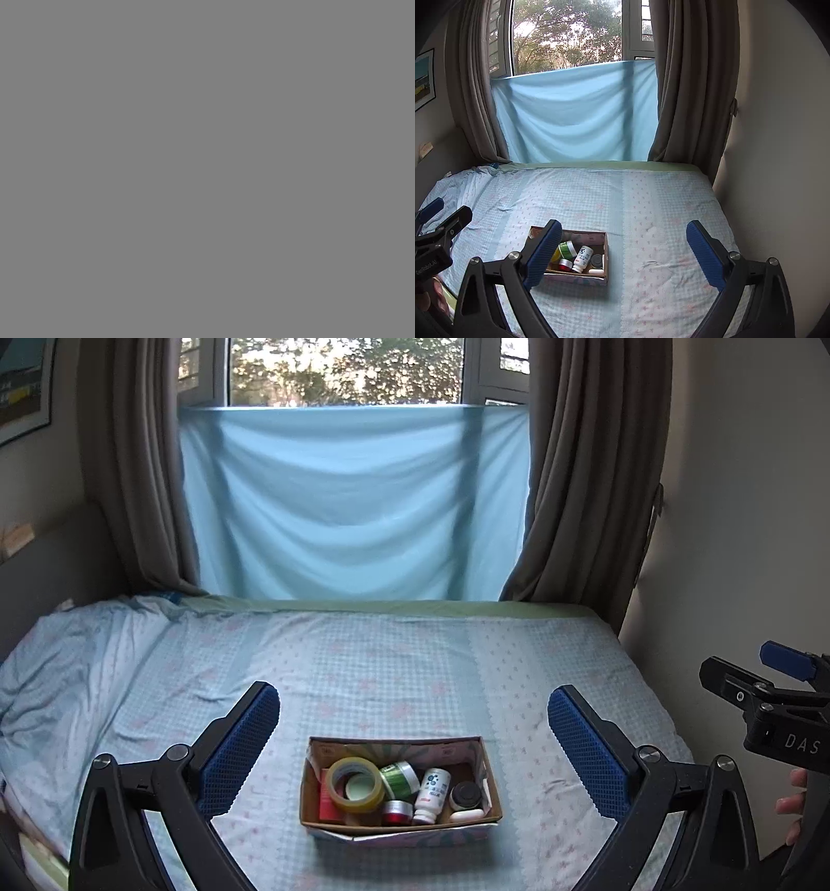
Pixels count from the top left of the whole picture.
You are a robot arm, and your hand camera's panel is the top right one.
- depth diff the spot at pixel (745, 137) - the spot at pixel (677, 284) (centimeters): 20.9
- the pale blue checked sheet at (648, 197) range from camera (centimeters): 78.8
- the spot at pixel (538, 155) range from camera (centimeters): 124.2
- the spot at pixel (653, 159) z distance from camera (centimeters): 108.0
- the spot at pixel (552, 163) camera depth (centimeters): 100.9
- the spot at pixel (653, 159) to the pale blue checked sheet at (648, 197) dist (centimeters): 37.9
